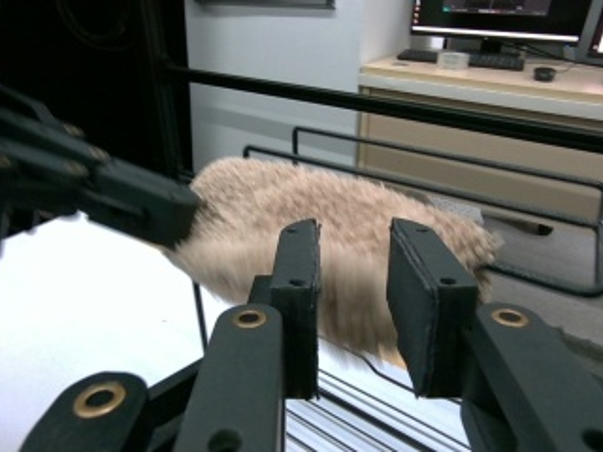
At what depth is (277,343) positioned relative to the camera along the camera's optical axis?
0.06 metres

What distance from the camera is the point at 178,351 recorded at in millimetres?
453

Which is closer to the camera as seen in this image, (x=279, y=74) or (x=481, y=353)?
(x=481, y=353)

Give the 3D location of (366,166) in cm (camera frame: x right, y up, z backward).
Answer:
(25.2, 22.9, -157.4)

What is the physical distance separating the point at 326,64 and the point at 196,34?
0.64 metres

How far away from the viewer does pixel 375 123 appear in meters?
1.48

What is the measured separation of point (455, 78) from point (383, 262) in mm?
1270

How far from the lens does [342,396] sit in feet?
1.31

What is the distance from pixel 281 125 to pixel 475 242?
162.7 centimetres

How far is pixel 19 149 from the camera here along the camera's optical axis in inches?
5.83

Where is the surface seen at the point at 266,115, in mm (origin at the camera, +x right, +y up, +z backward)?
(-143, 459, -1711)

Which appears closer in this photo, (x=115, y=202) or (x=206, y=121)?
(x=115, y=202)

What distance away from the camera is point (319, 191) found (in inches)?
7.21

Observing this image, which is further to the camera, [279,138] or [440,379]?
[279,138]

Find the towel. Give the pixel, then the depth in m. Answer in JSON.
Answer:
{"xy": [343, 193], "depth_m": 0.178}

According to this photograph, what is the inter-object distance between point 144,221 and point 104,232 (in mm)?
578

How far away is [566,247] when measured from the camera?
171.6 cm

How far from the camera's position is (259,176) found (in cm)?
20.0
